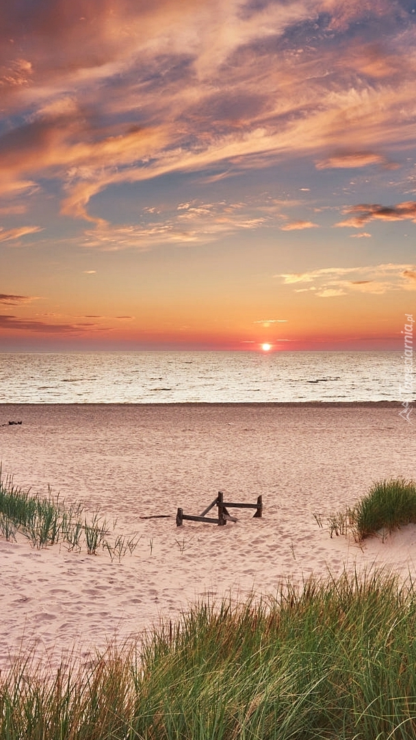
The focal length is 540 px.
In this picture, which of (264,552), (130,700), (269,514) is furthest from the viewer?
(269,514)

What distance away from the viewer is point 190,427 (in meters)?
28.1

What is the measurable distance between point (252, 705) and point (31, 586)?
527 centimetres

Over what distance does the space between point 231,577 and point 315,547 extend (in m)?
2.22

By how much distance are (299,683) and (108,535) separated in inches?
317

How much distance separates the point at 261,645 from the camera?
4.02 m

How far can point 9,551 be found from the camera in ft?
28.5

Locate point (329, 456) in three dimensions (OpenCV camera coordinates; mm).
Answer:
(4445, 3168, 19922)

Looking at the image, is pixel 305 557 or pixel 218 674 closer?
pixel 218 674

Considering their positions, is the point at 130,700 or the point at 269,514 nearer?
the point at 130,700

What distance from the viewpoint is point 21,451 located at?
20.5m

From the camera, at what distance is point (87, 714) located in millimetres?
2943

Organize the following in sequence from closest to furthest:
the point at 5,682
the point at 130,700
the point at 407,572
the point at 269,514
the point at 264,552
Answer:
the point at 130,700, the point at 5,682, the point at 407,572, the point at 264,552, the point at 269,514

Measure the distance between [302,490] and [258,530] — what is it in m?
3.82

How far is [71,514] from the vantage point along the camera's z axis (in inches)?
466

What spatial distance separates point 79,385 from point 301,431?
52477 mm

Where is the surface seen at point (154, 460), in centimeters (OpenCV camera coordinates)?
(-190, 322, 1945)

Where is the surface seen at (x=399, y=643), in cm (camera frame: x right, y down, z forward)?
(132, 188, 374)

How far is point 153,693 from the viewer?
3.22m

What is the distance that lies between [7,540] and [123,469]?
8.68m

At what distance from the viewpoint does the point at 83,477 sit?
1641cm

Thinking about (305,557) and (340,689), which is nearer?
(340,689)

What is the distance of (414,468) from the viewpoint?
685 inches
